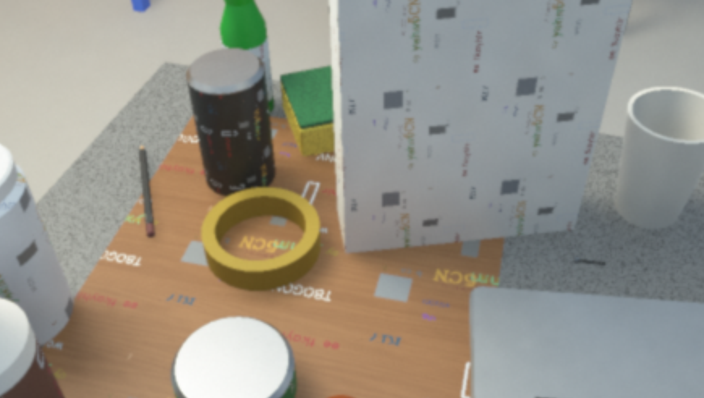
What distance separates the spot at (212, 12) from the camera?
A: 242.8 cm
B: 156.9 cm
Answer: A: 242.8 cm
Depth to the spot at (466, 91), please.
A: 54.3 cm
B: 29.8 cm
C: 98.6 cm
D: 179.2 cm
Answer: A: 54.3 cm
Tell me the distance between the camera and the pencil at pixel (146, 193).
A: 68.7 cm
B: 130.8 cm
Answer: A: 68.7 cm
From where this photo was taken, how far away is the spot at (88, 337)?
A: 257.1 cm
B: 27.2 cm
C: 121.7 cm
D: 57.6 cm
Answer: D: 57.6 cm
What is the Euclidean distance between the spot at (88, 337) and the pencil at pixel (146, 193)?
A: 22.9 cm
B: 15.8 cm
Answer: B: 15.8 cm
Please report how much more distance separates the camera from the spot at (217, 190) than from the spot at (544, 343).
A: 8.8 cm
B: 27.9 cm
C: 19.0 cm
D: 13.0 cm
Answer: D: 13.0 cm
